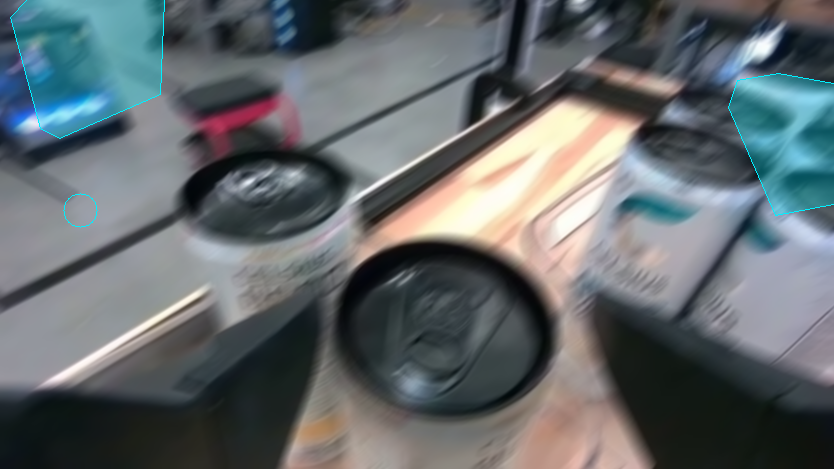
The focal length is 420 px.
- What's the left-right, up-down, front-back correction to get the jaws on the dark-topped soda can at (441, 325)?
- It needs 5mm left, 0mm down and 6mm back.
